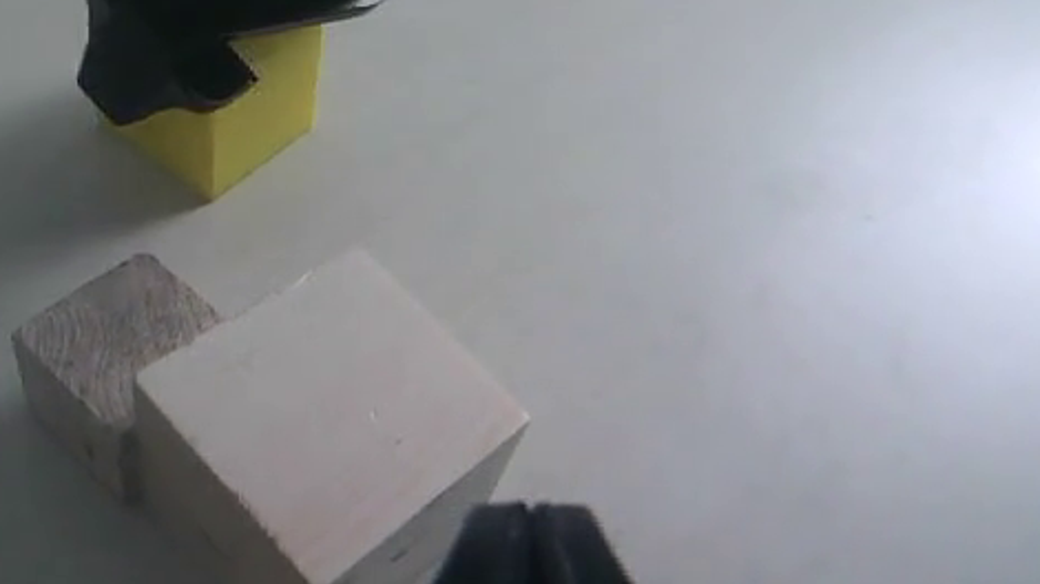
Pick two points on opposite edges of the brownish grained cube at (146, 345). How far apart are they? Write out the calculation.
True size ≈ 6.3 cm
Edge pixels: (56, 435), (197, 295)
Apparent size = √((197 - 56)² + (435 - 295)²) = 199 px
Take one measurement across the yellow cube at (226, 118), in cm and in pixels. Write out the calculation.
True size ≈ 7.6 cm
Edge pixels: (164, 165), (321, 49)
Apparent size = √((321 - 164)² + (165 - 49)²) = 195 px
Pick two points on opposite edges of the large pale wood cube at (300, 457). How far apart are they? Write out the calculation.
True size ≈ 9.7 cm
Edge pixels: (198, 548), (444, 331)
Apparent size = √((444 - 198)² + (548 - 331)²) = 328 px
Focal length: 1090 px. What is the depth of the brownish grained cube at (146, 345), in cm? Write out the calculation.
Distance = focal length × true size / apparent size = 1090 × 6.3 / 199 = 34.5 cm
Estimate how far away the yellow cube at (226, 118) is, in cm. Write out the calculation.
Distance = focal length × true size / apparent size = 1090 × 7.6 / 195 = 42.5 cm
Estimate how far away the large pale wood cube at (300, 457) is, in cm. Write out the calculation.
Distance = focal length × true size / apparent size = 1090 × 9.7 / 328 = 32.2 cm
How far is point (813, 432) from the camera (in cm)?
43.4
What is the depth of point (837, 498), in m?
0.419
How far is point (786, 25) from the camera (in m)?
0.582
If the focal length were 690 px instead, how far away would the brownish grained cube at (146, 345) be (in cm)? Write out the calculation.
Distance = focal length × true size / apparent size = 690 × 6.3 / 199 = 21.8 cm
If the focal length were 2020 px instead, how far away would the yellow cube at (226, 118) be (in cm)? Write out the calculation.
Distance = focal length × true size / apparent size = 2020 × 7.6 / 195 = 78.7 cm
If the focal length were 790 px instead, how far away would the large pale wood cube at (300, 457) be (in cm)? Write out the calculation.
Distance = focal length × true size / apparent size = 790 × 9.7 / 328 = 23.4 cm
